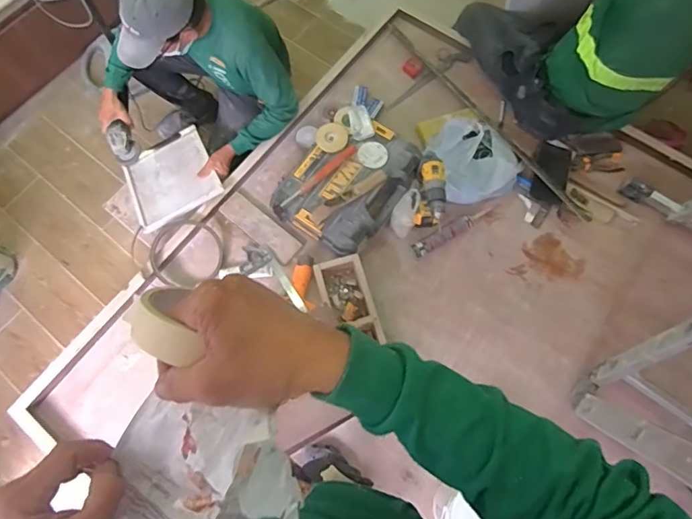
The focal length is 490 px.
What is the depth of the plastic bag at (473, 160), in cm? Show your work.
Edges: (454, 116), (490, 198)
Real span ≈ 29.4 cm
Span in the image = √((490 - 454)² + (198 - 116)²) = 90 px
Depth = focal length · real span / span in the image = 490 · 29.4 / 90 = 160.1 cm
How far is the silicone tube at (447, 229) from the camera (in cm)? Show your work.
Edges: (414, 254), (492, 208)
Real span ≈ 28.4 cm
Span in the image = √((492 - 414)² + (254 - 208)²) = 91 px
Depth = focal length · real span / span in the image = 490 · 28.4 / 91 = 152.9 cm
